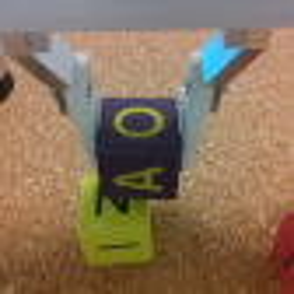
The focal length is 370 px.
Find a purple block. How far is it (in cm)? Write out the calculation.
Pixel: (138, 148)
Edges: (96, 148), (180, 148)
Size in pixels = 180 − 96 = 84 px
Physical size ≈ 3.8 cm
Distance from the camera = focal length × physical size ÷ size in pixels = 370 × 3.8 ÷ 84 = 16.7 cm
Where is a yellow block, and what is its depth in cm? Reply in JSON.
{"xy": [113, 236], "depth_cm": 17.3}
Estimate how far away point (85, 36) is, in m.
0.363
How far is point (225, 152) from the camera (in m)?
0.244
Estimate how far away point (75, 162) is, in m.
0.244
